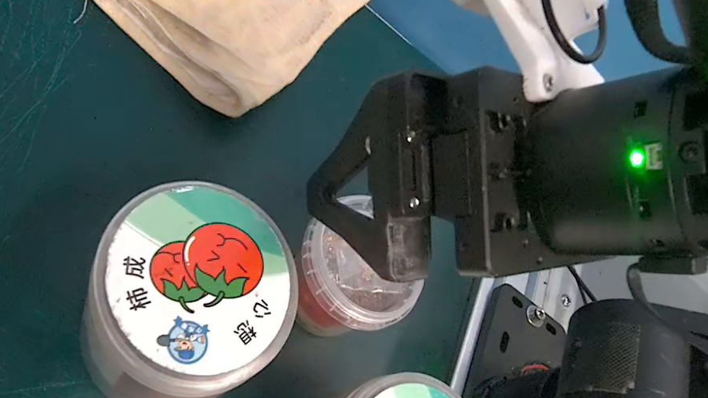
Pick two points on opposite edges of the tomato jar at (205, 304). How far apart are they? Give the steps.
Physical size ~ 8.0 cm
Edges: (89, 283), (293, 320)
Apparent size = sqrt((293 - 89)**2 + (320 - 283)**2) = 207 px
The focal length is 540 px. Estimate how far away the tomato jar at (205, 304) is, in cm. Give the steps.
Depth = focal length * physical size / apparent size = 540 * 8.0 / 207 = 20.9 cm
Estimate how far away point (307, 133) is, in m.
0.374
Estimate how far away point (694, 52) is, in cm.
12.9
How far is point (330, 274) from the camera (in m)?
0.277
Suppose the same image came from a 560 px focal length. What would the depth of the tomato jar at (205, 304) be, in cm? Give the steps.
Depth = focal length * physical size / apparent size = 560 * 8.0 / 207 = 21.6 cm
